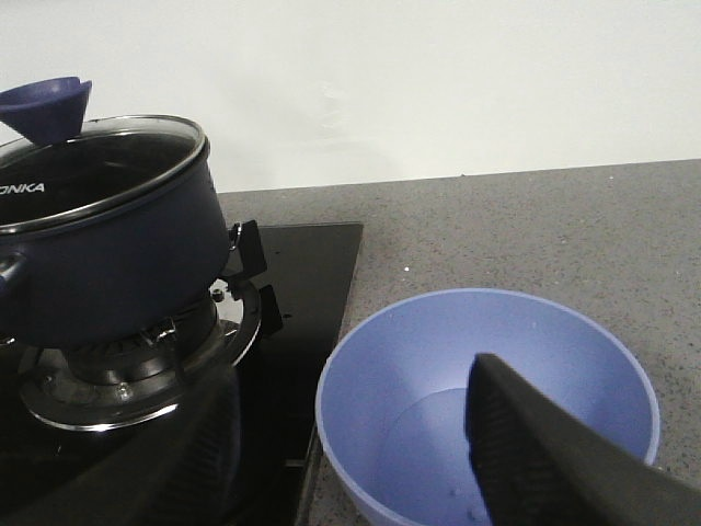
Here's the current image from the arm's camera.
**Question:** Which of the gripper's sides, left or right, faces away from the lid knob from the wrist camera's view?
**Answer:** Right.

**Question:** With the camera's leftward direction counted as positive, is the sideways correction the gripper needs to line up with the lid knob positive or negative?
**Answer:** Positive.

